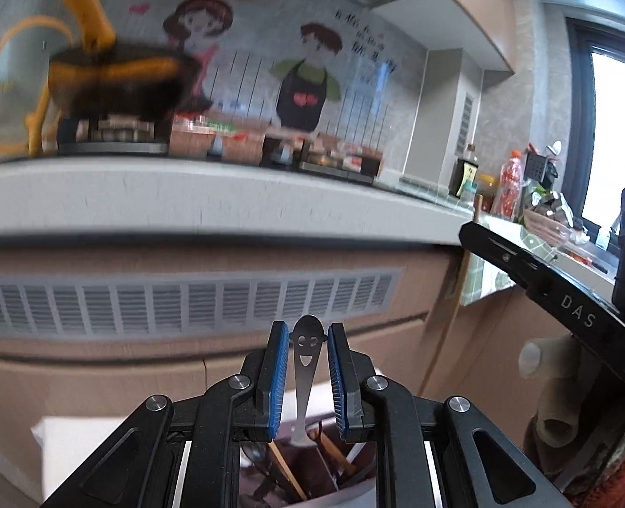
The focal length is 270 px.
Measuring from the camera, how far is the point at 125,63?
0.752 feet

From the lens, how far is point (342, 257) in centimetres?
34.1

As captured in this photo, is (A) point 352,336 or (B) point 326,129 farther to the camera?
(B) point 326,129

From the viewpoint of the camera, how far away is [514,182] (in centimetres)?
76.4

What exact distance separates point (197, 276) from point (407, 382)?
62.5cm

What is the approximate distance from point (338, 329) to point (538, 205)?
38.97 inches

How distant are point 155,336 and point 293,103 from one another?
0.77m

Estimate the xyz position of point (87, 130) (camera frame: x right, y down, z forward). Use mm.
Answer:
(-352, -197, 287)

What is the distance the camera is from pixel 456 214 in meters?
0.40

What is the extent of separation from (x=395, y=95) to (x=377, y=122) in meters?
0.15

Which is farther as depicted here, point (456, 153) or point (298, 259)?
point (456, 153)

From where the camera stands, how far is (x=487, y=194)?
87.6cm

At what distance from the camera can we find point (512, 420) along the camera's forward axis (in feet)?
2.00

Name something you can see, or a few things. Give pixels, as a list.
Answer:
- single metal spoon [306, 357]

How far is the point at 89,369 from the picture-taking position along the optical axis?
225mm

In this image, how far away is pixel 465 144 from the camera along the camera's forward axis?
962 millimetres

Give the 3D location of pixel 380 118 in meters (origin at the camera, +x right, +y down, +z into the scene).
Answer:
(0.266, -0.524, 0.941)

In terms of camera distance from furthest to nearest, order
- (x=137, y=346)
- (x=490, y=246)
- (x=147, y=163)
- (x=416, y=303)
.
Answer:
(x=416, y=303) > (x=137, y=346) > (x=147, y=163) > (x=490, y=246)
